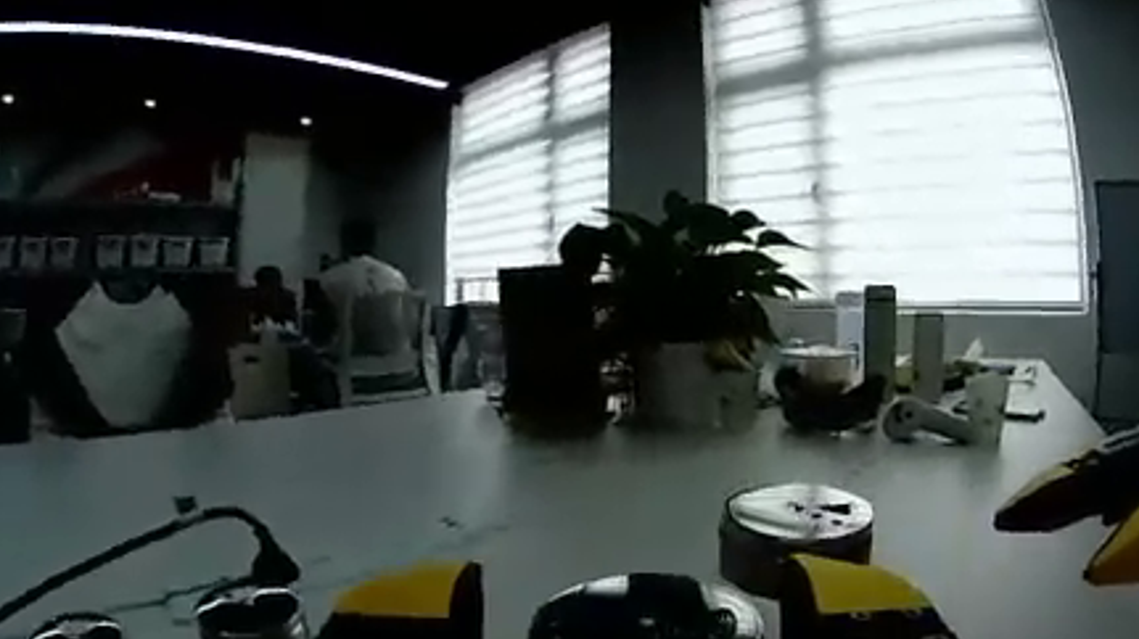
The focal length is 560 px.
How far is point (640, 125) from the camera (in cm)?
297.1
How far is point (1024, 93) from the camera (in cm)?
174.7
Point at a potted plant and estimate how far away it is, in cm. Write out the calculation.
Pixel: (685, 275)
Edges: (664, 220), (751, 410)
Size in pixels = √((751 - 664)² + (410 - 220)²) = 209 px
True size ≈ 32.8 cm
Distance from the camera = focal length · true size / size in pixels = 560 · 32.8 / 209 = 87.9 cm
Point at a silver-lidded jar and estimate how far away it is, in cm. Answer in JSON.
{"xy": [796, 518], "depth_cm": 16.9}
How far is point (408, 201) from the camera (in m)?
4.646
